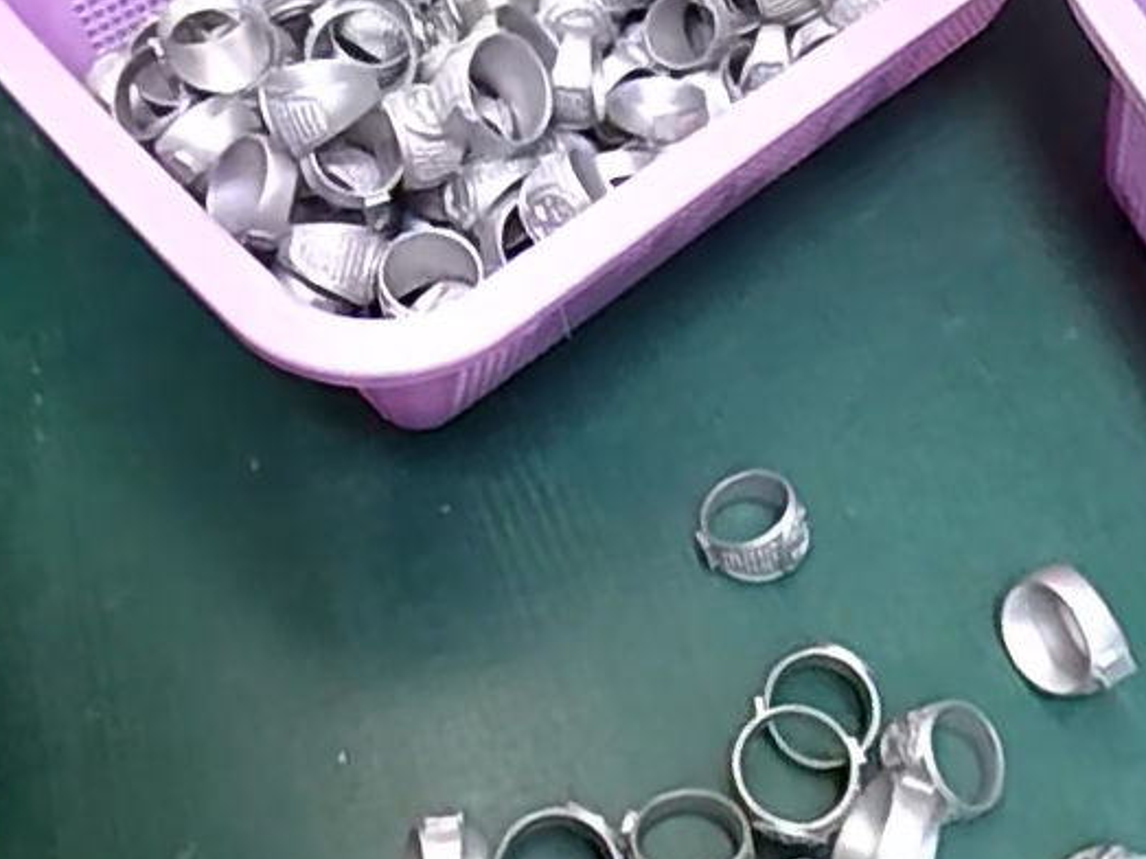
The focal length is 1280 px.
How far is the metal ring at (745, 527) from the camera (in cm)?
30.8
